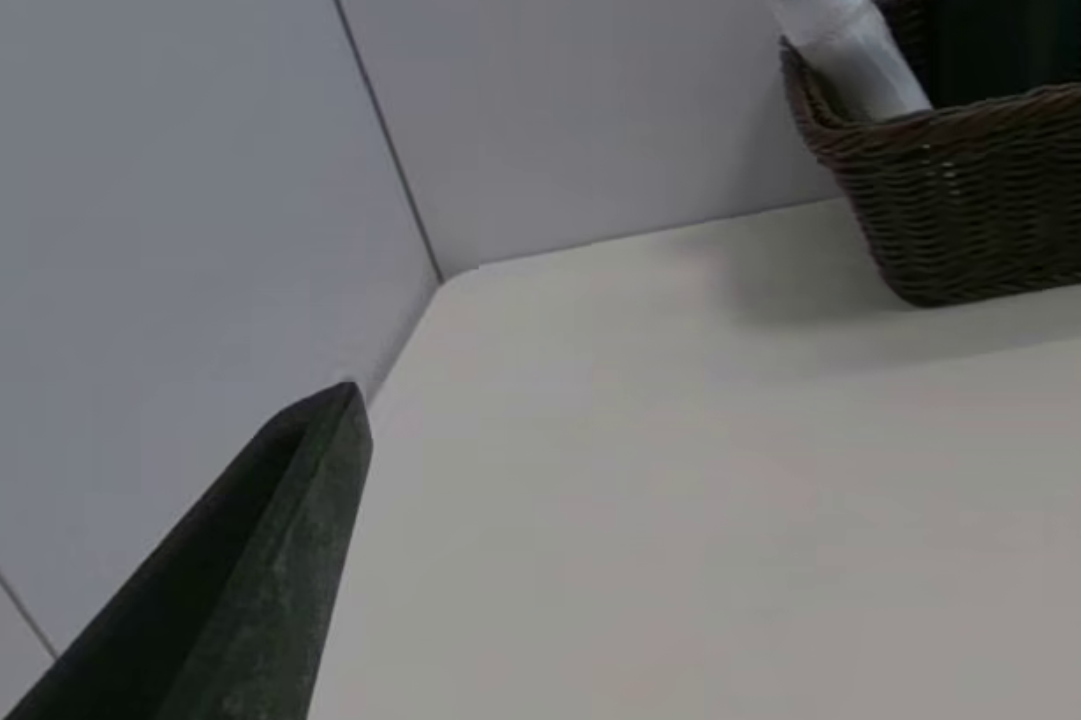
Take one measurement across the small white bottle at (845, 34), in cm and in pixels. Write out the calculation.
Real span ≈ 3.7 cm
Opposite edges: (810, 62), (877, 10)
Span in pixels = √((877 − 810)² + (62 − 10)²) = 85 px
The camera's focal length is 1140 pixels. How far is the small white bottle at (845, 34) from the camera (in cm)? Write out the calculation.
Distance = focal length × real span ÷ span in pixels = 1140 × 3.7 ÷ 85 = 49.6 cm
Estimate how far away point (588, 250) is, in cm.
69.0
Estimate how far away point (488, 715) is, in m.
0.364
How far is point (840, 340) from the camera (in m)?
0.525
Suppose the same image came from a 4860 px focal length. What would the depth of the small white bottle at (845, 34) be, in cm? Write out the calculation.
Distance = focal length × real span ÷ span in pixels = 4860 × 3.7 ÷ 85 = 211.6 cm
